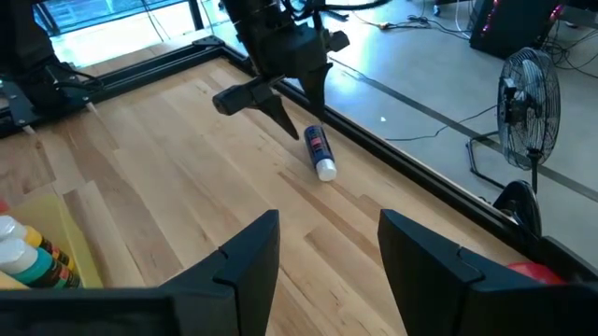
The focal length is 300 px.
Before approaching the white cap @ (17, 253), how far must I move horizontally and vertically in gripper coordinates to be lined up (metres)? 0.272 m to the left, 0.112 m down
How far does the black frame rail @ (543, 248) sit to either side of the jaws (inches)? 9.9 in to the right
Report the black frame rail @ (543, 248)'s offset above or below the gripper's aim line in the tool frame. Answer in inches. 5.7 in down
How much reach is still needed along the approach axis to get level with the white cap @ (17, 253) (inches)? 5.1 in
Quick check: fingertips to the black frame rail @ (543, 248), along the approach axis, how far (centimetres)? 18.2 cm
